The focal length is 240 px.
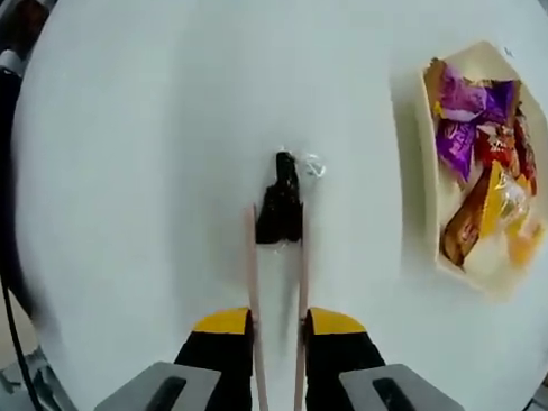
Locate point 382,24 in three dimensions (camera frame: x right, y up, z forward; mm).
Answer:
(83, 140, 130)

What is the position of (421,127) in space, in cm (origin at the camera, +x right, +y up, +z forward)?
(8.9, 4.7, 11.8)

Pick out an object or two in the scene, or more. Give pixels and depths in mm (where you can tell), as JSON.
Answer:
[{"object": "bright wrapped snacks", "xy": [484, 174], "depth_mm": 126}, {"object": "container", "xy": [490, 267]}]

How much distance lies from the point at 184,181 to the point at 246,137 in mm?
45

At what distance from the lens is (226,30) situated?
0.129 meters

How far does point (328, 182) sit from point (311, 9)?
130 mm

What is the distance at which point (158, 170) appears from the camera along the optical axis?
135 millimetres

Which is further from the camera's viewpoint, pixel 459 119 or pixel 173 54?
pixel 173 54

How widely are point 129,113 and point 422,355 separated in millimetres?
298

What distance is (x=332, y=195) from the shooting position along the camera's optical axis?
0.137 meters

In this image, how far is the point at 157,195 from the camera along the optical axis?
13.6 cm

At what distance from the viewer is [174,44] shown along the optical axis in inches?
5.09

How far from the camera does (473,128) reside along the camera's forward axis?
0.109m

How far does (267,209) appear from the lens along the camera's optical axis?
0.429 ft

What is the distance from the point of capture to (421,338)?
14.4 centimetres

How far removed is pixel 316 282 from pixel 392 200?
0.231ft

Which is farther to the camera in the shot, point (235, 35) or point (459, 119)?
point (235, 35)
